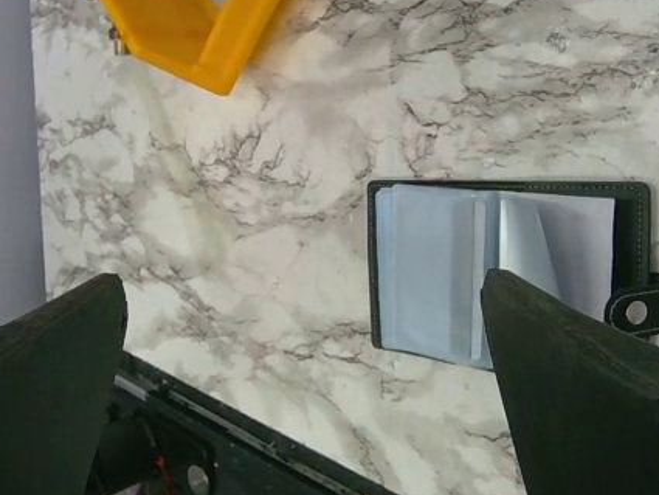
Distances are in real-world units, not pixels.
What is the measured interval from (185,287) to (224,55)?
0.22 meters

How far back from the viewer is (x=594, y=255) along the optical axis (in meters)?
0.27

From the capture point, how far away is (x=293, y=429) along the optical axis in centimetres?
46.0

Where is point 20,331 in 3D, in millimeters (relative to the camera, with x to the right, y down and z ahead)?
(-53, 14, 105)

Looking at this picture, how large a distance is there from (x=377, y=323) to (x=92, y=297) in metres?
0.27

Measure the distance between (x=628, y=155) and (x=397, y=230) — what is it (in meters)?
0.13

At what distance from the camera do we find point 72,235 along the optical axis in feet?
2.20

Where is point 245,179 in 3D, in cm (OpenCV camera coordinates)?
(-6.3, -5.1, 45.4)

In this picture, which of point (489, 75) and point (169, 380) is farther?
point (169, 380)

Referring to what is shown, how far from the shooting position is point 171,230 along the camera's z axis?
1.746 feet

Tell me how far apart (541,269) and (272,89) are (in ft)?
0.74

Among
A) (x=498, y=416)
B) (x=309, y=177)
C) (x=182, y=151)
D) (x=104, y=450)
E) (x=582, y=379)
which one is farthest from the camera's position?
(x=104, y=450)

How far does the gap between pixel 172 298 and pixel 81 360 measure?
437mm

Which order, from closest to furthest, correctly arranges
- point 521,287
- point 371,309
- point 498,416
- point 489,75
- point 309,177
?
point 521,287, point 489,75, point 498,416, point 371,309, point 309,177

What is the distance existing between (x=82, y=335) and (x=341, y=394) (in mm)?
314

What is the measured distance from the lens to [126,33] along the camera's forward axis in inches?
15.52

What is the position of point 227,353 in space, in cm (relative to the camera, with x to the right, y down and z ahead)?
(-8.4, 8.5, 50.4)

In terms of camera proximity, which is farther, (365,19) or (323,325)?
(323,325)

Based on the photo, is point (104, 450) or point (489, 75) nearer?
point (489, 75)

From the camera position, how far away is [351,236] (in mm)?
392

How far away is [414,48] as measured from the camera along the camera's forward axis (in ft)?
1.11

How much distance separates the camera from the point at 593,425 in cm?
9.0

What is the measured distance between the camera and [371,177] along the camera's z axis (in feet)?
1.23
